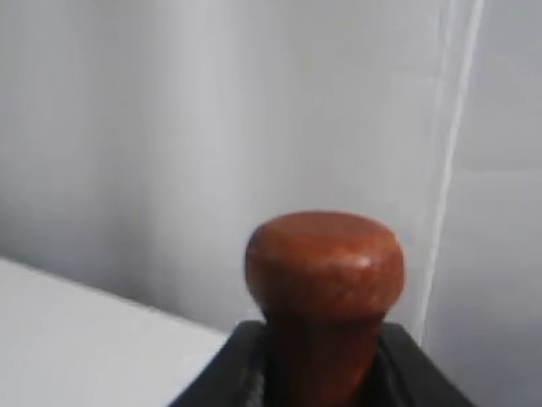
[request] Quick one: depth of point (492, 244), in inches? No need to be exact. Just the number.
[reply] 19
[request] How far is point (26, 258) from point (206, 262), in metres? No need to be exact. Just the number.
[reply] 0.23
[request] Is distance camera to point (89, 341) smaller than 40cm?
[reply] No
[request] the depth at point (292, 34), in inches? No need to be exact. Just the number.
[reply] 19
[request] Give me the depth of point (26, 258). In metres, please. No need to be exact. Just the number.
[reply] 0.72
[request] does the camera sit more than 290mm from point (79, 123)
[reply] Yes
